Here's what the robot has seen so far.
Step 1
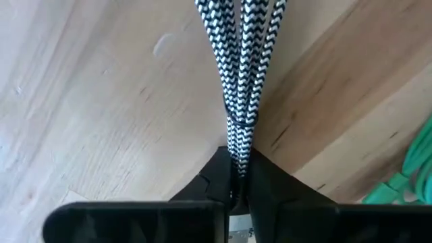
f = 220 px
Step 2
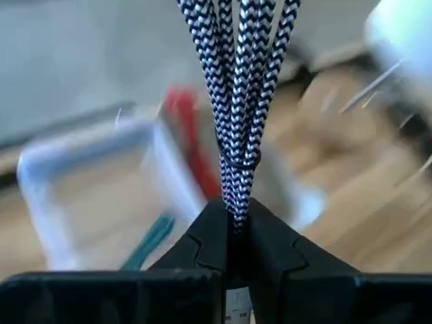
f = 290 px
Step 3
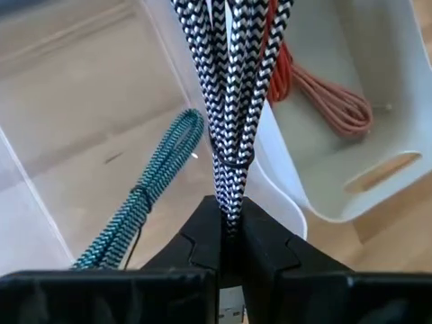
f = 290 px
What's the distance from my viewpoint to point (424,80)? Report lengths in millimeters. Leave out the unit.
207
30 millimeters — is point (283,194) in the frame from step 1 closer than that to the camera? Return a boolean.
False
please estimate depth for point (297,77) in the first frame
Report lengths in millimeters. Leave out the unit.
74
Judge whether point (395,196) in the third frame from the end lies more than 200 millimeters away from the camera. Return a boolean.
False
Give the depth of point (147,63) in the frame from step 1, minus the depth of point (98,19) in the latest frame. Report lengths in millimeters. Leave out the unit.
-112
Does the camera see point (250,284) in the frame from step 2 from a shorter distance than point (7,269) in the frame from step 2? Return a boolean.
True
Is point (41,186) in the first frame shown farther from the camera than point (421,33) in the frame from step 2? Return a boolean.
False
